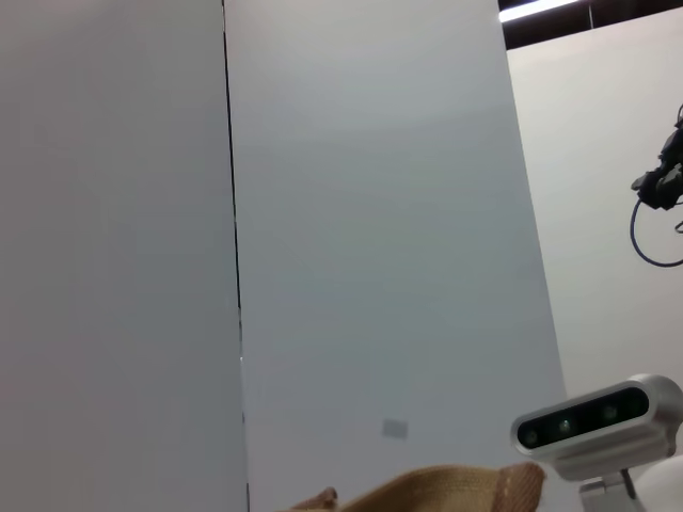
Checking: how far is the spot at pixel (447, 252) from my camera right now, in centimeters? About 80.7 centimeters from the camera.
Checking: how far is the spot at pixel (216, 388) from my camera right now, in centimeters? About 79.5 centimeters from the camera.
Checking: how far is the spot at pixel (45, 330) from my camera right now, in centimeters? About 56.9 centimeters from the camera.
